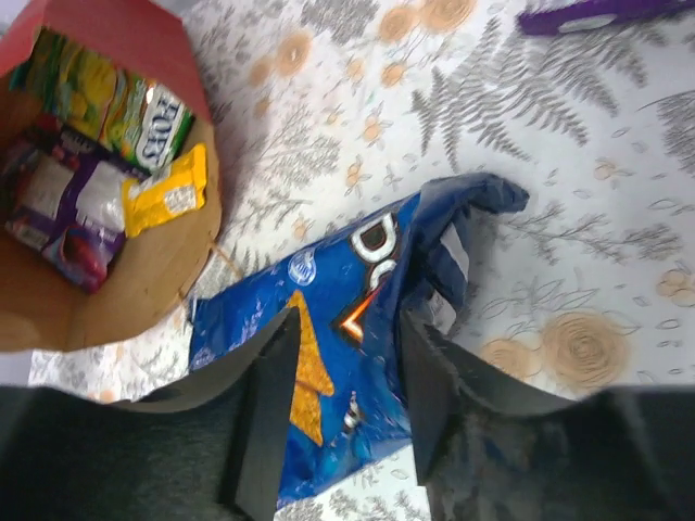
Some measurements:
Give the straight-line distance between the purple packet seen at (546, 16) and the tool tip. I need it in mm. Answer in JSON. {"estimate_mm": 194}
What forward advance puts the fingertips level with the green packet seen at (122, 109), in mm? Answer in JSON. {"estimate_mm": 312}
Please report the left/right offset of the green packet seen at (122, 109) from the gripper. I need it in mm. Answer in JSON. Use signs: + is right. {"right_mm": -230}
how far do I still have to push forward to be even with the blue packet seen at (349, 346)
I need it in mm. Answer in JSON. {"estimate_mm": 47}
